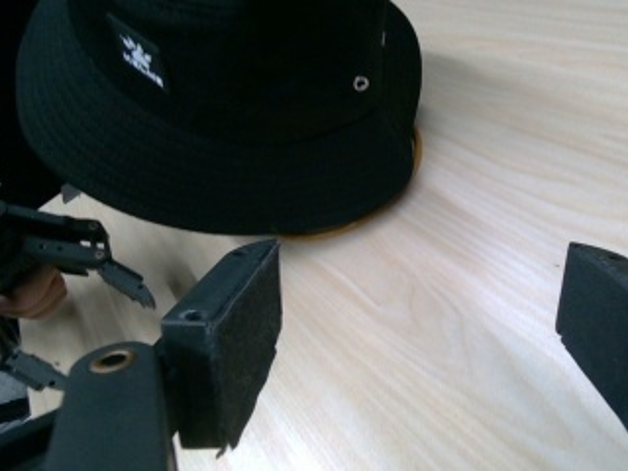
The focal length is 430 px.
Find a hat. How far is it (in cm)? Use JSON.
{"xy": [218, 112], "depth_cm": 22.9}
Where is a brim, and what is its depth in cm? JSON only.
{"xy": [197, 183], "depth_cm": 26.3}
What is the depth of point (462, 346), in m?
0.237
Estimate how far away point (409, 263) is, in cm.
28.4
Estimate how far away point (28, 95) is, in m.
0.262
